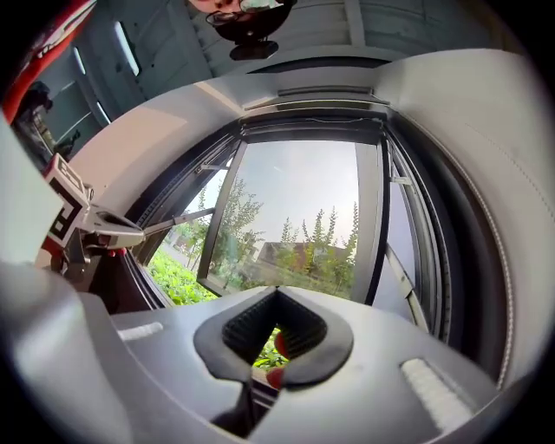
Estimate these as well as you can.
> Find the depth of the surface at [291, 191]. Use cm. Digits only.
51.6
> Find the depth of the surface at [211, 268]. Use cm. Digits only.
57.8
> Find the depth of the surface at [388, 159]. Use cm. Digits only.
35.6
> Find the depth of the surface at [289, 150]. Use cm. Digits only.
55.5
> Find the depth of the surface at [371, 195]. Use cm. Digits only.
41.1
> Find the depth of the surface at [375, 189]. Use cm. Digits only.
41.0
